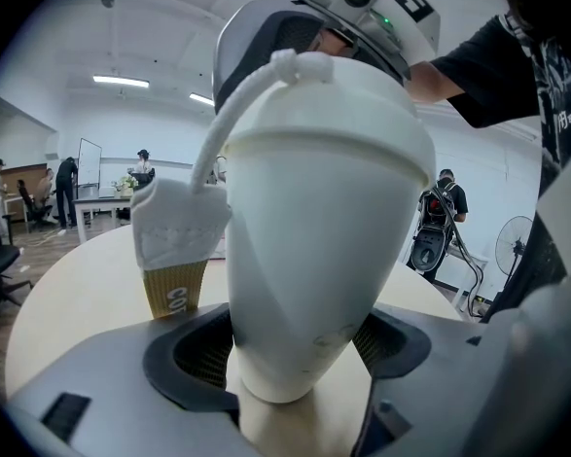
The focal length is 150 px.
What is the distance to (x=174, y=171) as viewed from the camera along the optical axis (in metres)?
3.721

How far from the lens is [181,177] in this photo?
392.5 cm

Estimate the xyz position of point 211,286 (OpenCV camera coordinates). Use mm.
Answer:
(-124, 96, 223)

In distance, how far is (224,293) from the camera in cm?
21.5

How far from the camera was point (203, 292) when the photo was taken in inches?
8.18

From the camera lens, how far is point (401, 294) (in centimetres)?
25.4

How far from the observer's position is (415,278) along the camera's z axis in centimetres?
33.2

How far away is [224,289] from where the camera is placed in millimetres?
224

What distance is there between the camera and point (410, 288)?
0.279 meters

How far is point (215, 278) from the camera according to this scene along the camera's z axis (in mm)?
245
